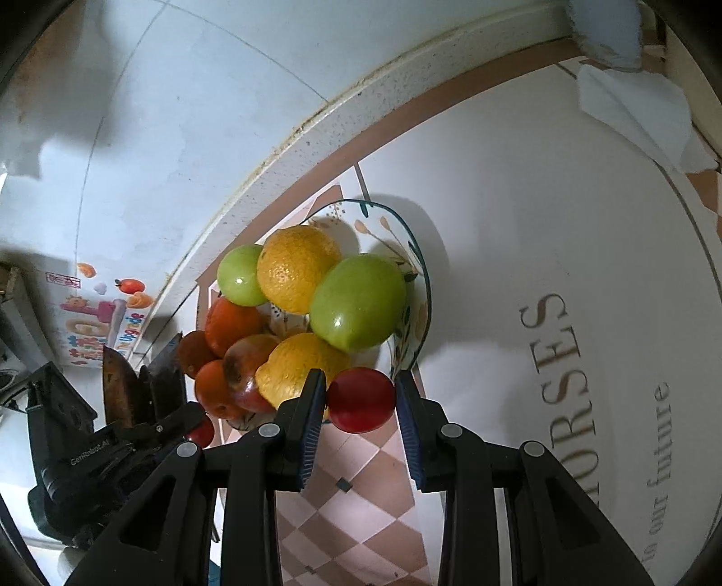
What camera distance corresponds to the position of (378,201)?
21.7 centimetres

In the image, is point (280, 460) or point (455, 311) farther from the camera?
point (455, 311)

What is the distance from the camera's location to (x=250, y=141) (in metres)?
0.231

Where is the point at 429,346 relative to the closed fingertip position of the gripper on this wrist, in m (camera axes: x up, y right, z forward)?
(0.011, 0.043, 0.045)

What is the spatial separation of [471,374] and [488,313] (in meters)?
0.038

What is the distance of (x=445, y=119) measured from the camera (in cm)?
18.9

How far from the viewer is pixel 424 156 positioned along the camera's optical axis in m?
0.197

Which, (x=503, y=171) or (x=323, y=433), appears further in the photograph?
(x=323, y=433)

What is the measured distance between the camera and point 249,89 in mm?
175

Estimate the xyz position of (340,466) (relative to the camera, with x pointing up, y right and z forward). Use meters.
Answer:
(-0.130, -0.016, 0.199)

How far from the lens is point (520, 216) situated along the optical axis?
14.9 cm

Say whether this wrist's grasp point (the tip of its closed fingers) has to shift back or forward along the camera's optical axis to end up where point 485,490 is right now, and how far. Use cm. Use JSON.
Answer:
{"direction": "back", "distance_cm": 8.0}

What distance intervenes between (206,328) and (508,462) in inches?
10.51

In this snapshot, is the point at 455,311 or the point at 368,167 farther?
the point at 368,167

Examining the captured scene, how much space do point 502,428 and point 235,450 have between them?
0.468 feet

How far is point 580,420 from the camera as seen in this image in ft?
0.363

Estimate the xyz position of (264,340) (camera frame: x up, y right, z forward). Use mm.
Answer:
(-26, -73, 201)

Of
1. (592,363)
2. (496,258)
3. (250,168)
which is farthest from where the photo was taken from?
(250,168)

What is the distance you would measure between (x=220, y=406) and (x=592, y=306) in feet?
0.963

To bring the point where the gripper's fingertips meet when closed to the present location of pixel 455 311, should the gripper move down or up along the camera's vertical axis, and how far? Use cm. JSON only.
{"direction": "up", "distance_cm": 3.3}

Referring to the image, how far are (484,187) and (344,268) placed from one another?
0.112 metres

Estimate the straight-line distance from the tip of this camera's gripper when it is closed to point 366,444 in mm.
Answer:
89

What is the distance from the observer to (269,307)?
0.266m

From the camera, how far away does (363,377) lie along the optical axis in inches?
4.78

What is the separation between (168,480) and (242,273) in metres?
0.182

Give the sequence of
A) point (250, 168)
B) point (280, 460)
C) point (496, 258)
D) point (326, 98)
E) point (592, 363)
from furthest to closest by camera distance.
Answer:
point (250, 168), point (326, 98), point (496, 258), point (592, 363), point (280, 460)

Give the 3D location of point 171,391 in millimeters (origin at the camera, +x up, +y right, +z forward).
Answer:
(-170, -379, 447)
